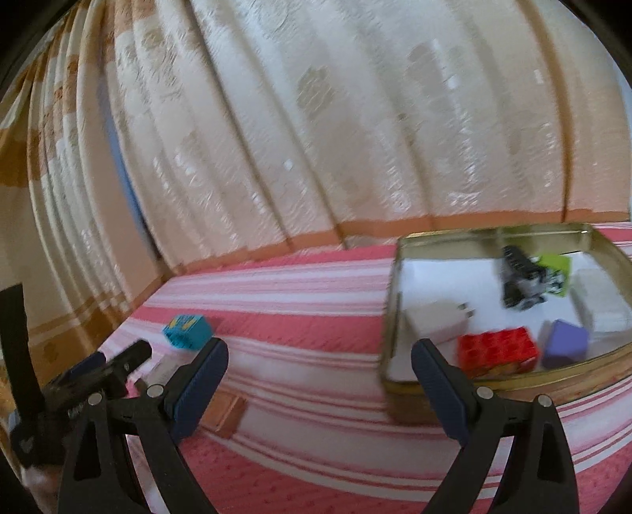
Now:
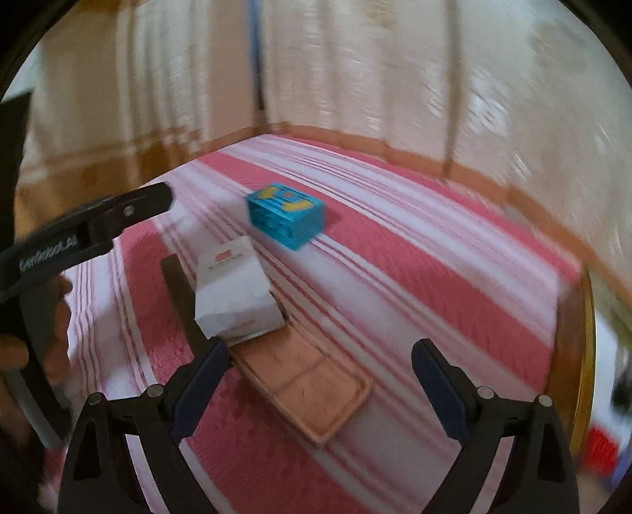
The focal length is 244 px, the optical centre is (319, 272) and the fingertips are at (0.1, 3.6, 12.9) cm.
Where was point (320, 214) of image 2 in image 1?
[204, 322]
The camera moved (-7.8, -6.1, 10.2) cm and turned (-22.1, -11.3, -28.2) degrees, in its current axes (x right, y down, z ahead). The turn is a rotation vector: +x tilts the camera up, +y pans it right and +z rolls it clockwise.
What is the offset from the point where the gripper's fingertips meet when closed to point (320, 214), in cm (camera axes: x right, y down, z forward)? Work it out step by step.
In image 1: (204, 322)
Lens distortion: too large to triangulate
Depth ≈ 20.1 cm
Right of the camera ≈ 0.2 cm
Down from the camera ≈ -4.9 cm
Offset = (right, down, depth) - fingertips = (0.2, -4.9, 20.1) - (0.1, 3.6, 12.9) = (0.1, -8.5, 7.2) cm
If I closed now, would that point be between the fingertips? no
